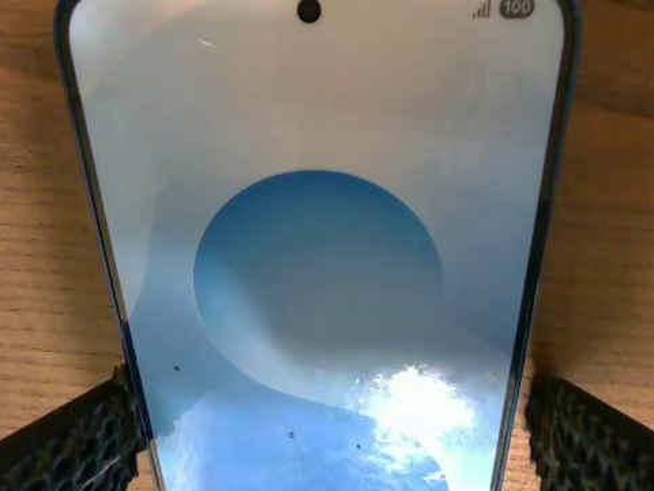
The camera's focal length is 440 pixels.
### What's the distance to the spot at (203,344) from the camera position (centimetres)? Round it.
8 centimetres

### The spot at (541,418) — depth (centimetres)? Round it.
9 centimetres

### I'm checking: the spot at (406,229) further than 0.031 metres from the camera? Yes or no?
yes

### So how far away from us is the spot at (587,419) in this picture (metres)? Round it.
0.07 metres

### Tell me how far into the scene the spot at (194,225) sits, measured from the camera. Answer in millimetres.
75 millimetres

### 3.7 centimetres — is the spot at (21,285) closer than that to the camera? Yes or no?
no

